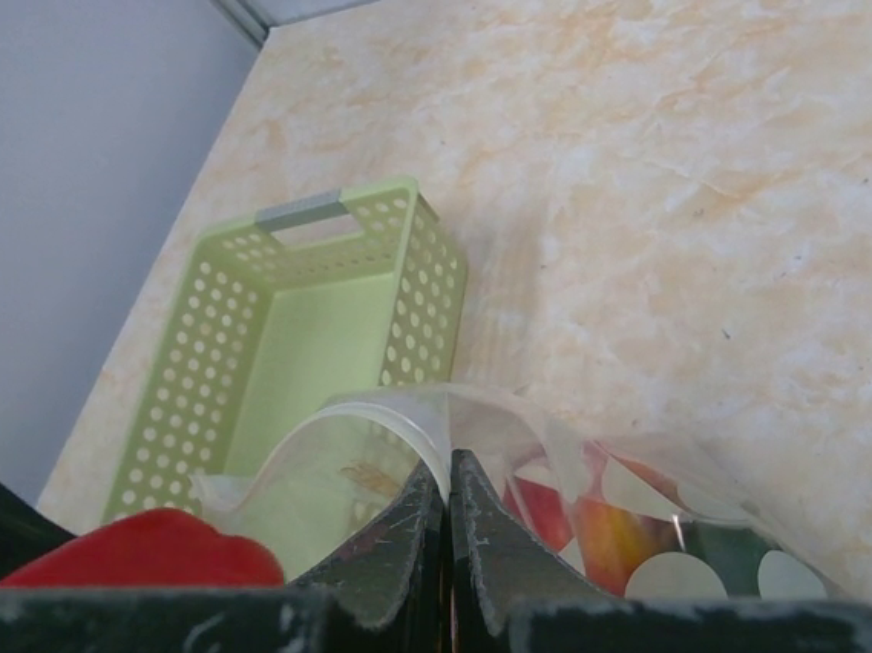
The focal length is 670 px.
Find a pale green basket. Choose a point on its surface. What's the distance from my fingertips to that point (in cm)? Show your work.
Where the fingertips would meet: at (450, 464), depth ≈ 14.9 cm
Pale green basket: at (311, 321), depth ≈ 52.5 cm
Ahead = object depth − fingertip depth = 52.5 − 14.9 = 37.6 cm
Right of the fingertips ≈ -12.0 cm
Down from the fingertips ≈ -6.1 cm
Total distance = √(ahead² + right² + down²) = √(37.6² + (-12.0)² + (-6.1)²) = 39.9 cm
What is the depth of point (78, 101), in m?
0.661
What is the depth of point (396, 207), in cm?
42.7
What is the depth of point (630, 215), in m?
0.419
